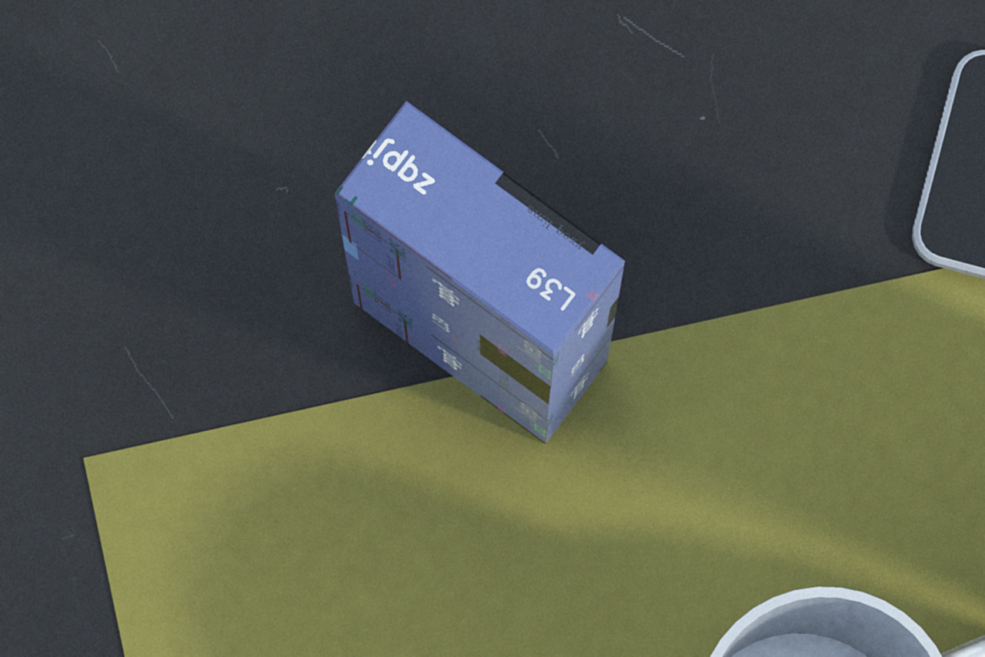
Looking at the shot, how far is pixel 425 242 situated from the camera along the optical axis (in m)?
1.177

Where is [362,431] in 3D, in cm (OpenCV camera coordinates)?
(-4.3, 3.4, 134.5)

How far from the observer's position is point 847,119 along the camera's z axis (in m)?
1.365

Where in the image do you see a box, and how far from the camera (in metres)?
(478, 271), 1.175 metres

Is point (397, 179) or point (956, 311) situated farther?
point (956, 311)

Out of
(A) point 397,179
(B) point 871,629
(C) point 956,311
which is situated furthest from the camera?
(C) point 956,311

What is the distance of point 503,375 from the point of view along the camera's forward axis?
127.0 cm

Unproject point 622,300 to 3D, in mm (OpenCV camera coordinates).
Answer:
(43, -9, 1354)

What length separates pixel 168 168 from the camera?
4.466 feet

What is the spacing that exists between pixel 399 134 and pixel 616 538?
0.693ft

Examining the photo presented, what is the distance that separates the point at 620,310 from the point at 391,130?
7.55 inches

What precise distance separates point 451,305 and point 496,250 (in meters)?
0.047

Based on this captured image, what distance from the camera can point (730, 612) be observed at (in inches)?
52.53

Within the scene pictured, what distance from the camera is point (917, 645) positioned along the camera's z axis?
1229 mm

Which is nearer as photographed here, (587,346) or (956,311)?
(587,346)

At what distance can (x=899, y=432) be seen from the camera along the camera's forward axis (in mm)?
1345

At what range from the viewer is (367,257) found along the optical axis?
124.5 cm

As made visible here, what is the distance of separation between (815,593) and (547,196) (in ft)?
0.656
